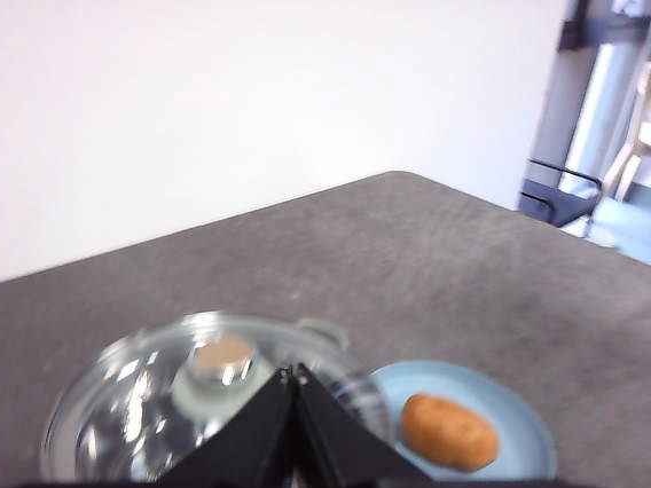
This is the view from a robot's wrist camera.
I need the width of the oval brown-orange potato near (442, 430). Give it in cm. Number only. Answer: 5.9
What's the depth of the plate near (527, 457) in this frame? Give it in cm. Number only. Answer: 51.9
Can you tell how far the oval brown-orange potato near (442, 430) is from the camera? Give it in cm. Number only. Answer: 49.0
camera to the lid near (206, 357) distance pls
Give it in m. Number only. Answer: 0.350
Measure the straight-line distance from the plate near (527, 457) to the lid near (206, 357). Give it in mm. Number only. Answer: 359
